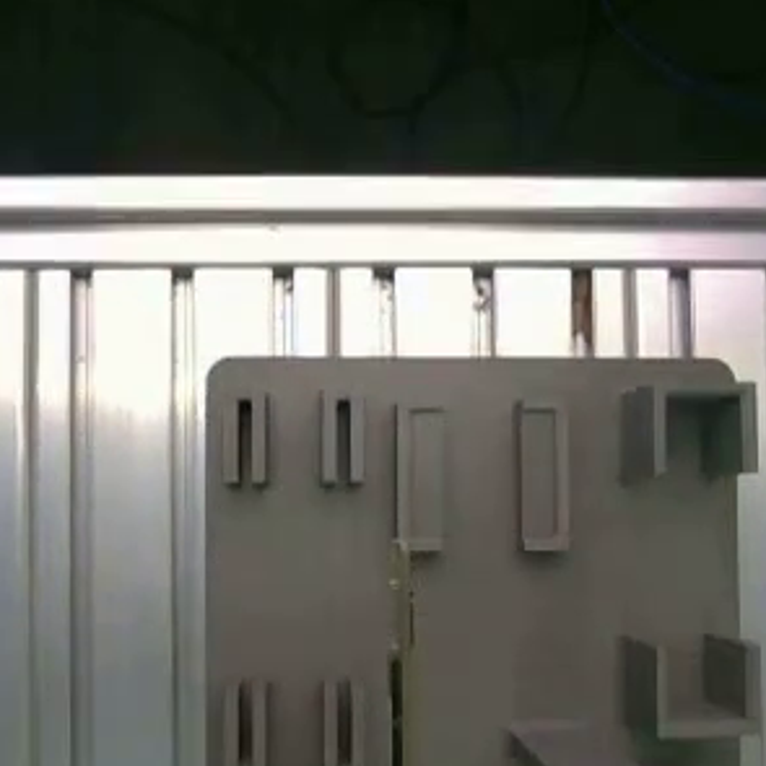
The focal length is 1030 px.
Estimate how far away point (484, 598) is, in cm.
39.7
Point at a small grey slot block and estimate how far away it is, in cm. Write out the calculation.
Pixel: (712, 416)
Opposite edges: (623, 435), (758, 431)
Apparent span = sqrt((758 - 623)**2 + (435 - 431)**2) = 135 px
True span ~ 4.7 cm
Depth = focal length * true span / apparent span = 1030 * 4.7 / 135 = 35.9 cm
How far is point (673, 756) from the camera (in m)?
0.398
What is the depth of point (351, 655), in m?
0.395
